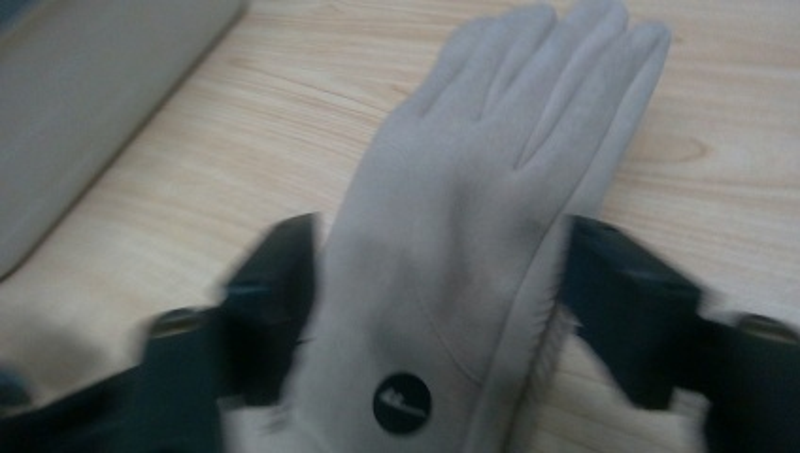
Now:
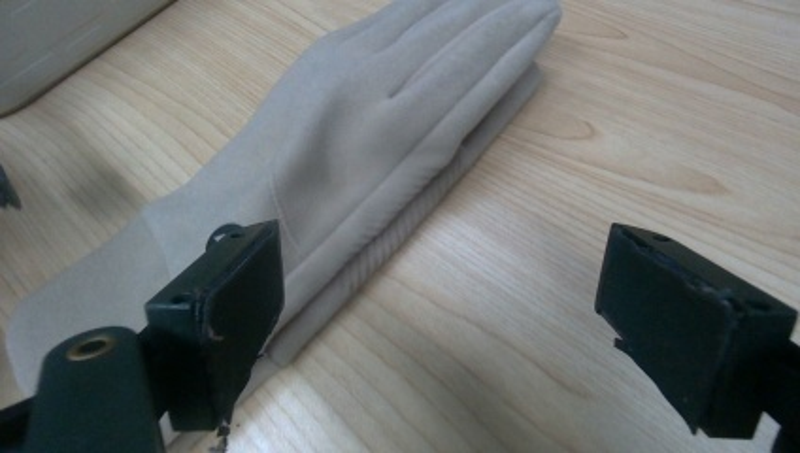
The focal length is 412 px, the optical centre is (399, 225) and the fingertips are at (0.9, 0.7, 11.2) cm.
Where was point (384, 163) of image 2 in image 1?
[528, 245]
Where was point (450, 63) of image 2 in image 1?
[576, 116]
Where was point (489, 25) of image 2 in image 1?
[605, 65]
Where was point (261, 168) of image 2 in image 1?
[395, 291]
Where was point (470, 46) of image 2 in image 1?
[591, 92]
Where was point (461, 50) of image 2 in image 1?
[583, 98]
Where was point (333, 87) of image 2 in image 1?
[448, 172]
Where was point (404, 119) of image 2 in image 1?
[542, 191]
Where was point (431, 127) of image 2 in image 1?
[571, 192]
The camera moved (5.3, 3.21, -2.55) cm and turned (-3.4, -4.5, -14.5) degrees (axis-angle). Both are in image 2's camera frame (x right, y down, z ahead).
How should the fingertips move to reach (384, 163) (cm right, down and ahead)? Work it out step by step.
In image 1: (528, 245)
Lens distortion: small
With the camera's turn undone = (528, 245) rotated by (3.4, 4.5, 14.5) degrees = (557, 258)
Disparity in x = 557 - 384 = 173 px
Pixels from centre = 557 - 399 = 158 px
Depth = (focal length * move right - pixels from centre * move ahead) / disparity = (412 * 5.3 - 158 * (-2.55)) / 173 = (2183.6 - (-402.9)) / 173 = 2586.5 / 173 = 15.0 cm
Right of the camera = (x - centre x) * depth / focal length = (384 - 399) * 15.0 / 412 = -0.5 cm
Down from the camera = (y - centre y) * depth / focal length = (163 - 225) * 15.0 / 412 = -2.3 cm
From the fingertips = (right, down, depth) - fingertips = (-0.5, -2.3, 15.0) - (0.9, 0.7, 11.2) = (-1.4, -3.0, 3.8) cm
Between the fingers? no
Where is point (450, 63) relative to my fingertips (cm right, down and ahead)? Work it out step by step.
In image 1: (576, 116)
Lens distortion: small
With the camera's turn undone = (576, 116) rotated by (3.4, 4.5, 14.5) degrees = (645, 140)
Disparity in x = 645 - 450 = 195 px
Pixels from centre = 645 - 399 = 246 px
Depth = (focal length * move right - pixels from centre * move ahead) / disparity = (412 * 5.3 - 246 * (-2.55)) / 195 = (2183.6 - (-627.3)) / 195 = 2810.9 / 195 = 14.4 cm
Right of the camera = (x - centre x) * depth / focal length = (450 - 399) * 14.4 / 412 = 1.8 cm
Down from the camera = (y - centre y) * depth / focal length = (63 - 225) * 14.4 / 412 = -5.7 cm
From the fingertips = (right, down, depth) - fingertips = (1.8, -5.7, 14.4) - (0.9, 0.7, 11.2) = (0.9, -6.4, 3.2) cm
Between the fingers? no
